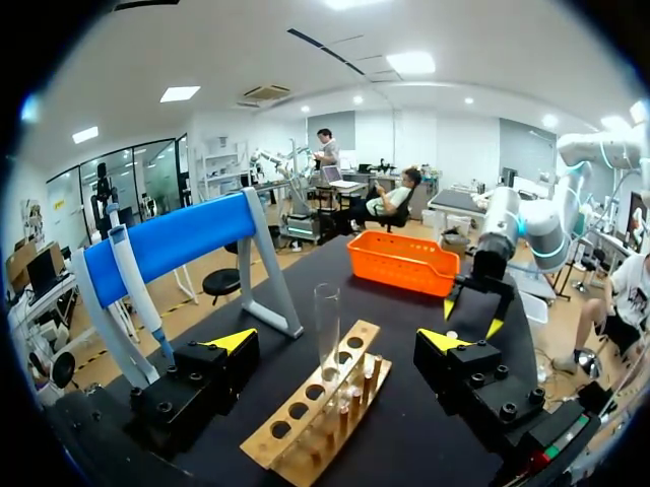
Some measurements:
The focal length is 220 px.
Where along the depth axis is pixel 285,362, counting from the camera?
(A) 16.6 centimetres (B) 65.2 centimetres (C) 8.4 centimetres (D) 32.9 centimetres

(D) 32.9 centimetres

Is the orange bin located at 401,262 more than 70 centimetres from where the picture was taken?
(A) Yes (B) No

(B) No

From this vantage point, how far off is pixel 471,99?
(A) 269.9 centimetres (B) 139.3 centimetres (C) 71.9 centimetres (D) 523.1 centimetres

(A) 269.9 centimetres

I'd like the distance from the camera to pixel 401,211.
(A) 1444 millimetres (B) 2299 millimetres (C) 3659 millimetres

(B) 2299 millimetres

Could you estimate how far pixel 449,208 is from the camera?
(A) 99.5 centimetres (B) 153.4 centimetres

(B) 153.4 centimetres

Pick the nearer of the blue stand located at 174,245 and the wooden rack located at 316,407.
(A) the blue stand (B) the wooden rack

(B) the wooden rack

